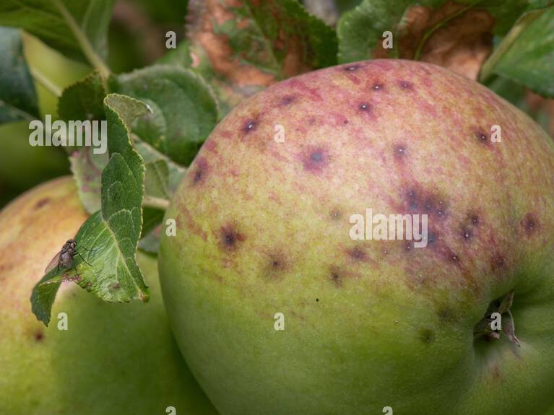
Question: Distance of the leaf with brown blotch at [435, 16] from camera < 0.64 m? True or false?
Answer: True

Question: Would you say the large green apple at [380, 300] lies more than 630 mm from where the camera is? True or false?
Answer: False

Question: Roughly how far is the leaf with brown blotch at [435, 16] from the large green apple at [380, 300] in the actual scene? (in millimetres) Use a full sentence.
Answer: The leaf with brown blotch at [435, 16] and the large green apple at [380, 300] are 76 mm apart.

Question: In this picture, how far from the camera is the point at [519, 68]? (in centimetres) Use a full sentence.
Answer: The camera sees the point at [519, 68] at a depth of 32.8 cm.

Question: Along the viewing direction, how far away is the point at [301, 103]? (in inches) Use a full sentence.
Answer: The point at [301, 103] has a depth from the camera of 11.0 in.

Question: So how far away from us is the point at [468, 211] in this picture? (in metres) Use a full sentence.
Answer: From the lens, the point at [468, 211] is about 0.269 m away.

